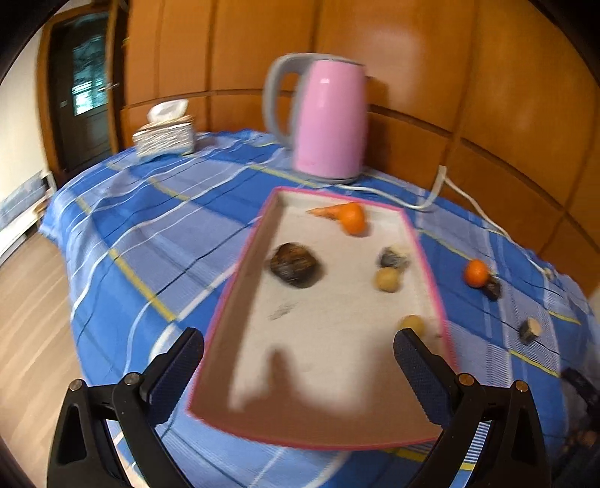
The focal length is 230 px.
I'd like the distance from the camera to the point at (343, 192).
38.4cm.

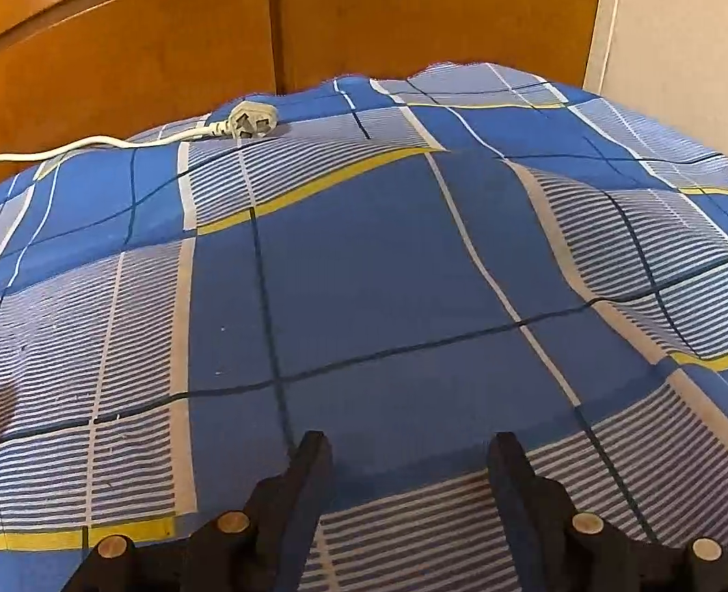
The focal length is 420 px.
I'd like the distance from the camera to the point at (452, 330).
15.8cm.

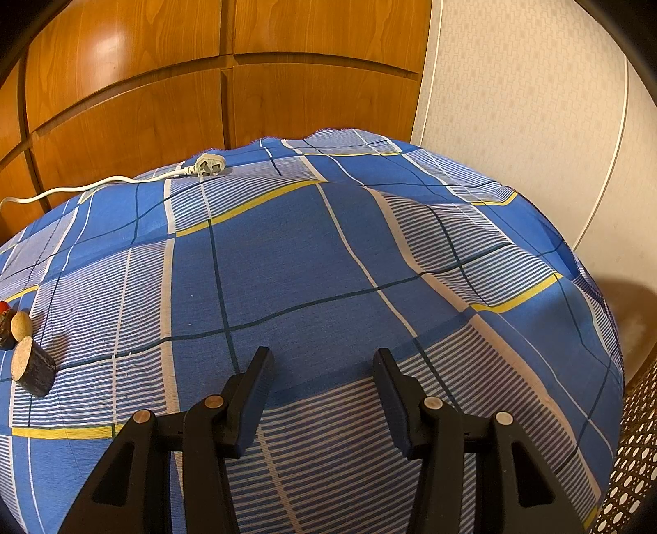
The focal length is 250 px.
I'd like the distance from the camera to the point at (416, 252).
18.7cm.

